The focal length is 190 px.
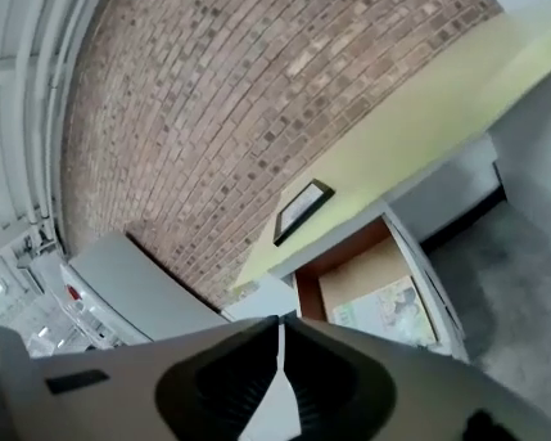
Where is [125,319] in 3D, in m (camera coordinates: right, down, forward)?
(-1.040, 0.676, 1.066)

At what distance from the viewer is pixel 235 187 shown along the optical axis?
40.41 inches

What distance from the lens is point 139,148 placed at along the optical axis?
1.051 metres

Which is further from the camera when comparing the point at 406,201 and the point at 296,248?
the point at 406,201

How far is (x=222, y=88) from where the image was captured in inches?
31.10

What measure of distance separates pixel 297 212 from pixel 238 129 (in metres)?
0.663

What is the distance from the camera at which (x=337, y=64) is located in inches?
25.35

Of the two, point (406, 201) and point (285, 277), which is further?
point (406, 201)

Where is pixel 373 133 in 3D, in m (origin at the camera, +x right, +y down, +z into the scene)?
(0.255, -0.231, 0.454)

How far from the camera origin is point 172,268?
154.5 centimetres

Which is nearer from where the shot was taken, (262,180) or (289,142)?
(289,142)

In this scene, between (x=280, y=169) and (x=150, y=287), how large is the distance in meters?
1.333

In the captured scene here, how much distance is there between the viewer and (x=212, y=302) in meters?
1.646

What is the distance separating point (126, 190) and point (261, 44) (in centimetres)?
131.3

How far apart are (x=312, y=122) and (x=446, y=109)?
2.035 ft

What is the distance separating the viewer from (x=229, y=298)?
1.550m

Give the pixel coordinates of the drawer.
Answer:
(379,287)

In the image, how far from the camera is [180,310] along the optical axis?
139.5cm
